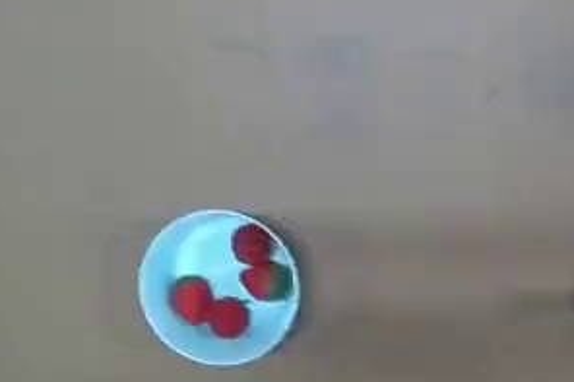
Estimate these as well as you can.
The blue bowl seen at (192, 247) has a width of 12 centimeters.
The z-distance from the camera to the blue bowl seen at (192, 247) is 59 centimeters.
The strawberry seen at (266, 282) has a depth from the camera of 58 centimeters.
